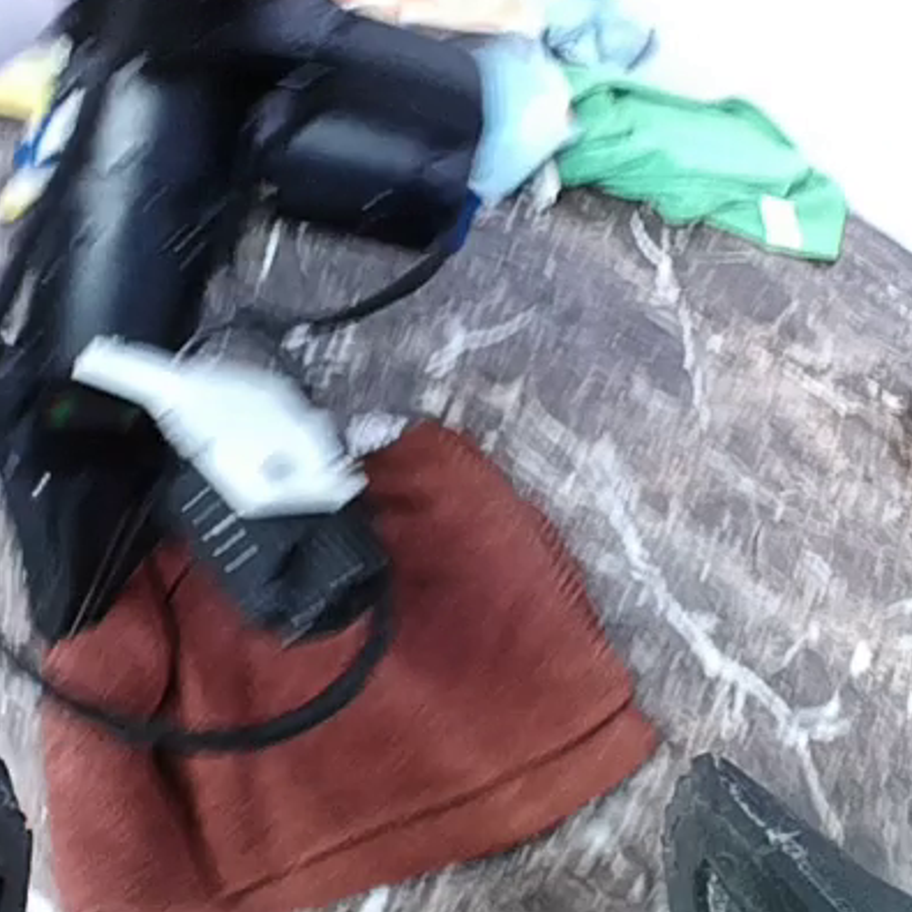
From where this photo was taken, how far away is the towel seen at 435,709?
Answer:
25.1cm.
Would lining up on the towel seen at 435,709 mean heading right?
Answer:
Yes.
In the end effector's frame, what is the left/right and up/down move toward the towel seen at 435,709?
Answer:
3.0cm to the right, 11.2cm down.
